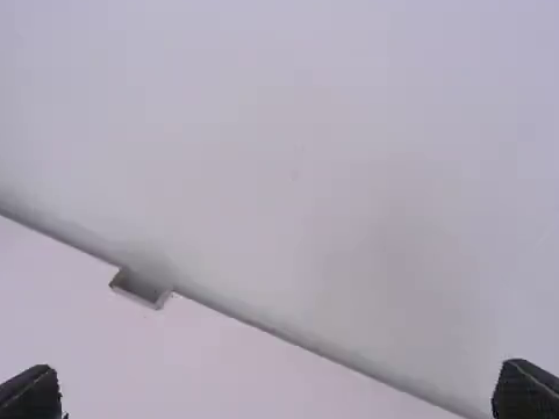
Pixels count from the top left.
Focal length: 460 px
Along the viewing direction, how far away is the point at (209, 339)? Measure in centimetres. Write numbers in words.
forty-nine centimetres
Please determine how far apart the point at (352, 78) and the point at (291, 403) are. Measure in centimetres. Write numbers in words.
thirty-two centimetres
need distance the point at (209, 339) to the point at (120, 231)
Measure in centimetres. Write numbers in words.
sixteen centimetres
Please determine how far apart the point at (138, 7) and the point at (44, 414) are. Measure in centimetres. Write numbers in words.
thirty-six centimetres
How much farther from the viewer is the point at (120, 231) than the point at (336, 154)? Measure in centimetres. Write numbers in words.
thirteen centimetres
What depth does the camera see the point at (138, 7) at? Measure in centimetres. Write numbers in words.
thirty-seven centimetres
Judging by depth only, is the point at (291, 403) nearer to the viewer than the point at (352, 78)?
no
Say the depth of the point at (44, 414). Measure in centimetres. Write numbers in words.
nine centimetres
